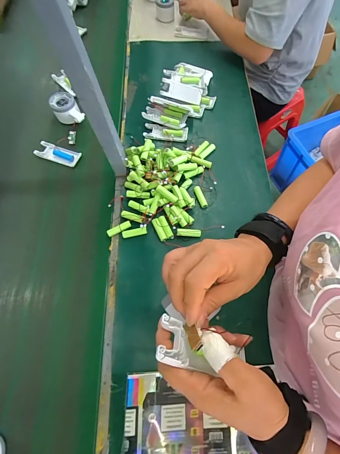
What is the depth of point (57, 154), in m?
0.63
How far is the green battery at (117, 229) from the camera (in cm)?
54.3
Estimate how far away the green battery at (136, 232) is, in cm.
53.9
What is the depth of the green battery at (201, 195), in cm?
57.5
